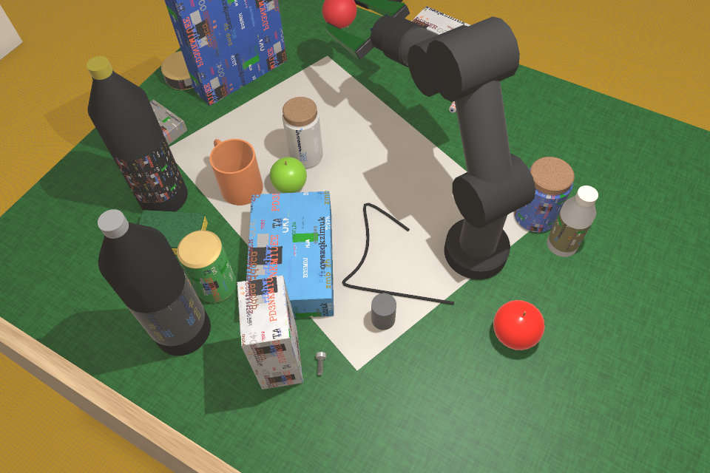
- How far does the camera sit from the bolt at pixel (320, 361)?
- about 90.6 cm
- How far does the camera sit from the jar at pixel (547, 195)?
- about 94.3 cm
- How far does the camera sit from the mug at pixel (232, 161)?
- about 108.4 cm
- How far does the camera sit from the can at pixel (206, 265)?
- about 87.6 cm
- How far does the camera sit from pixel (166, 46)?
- about 235.6 cm
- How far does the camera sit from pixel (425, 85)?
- about 90.4 cm
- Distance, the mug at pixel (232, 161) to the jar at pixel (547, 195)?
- about 54.5 cm
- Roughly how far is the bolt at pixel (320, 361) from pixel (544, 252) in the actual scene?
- about 41.8 cm
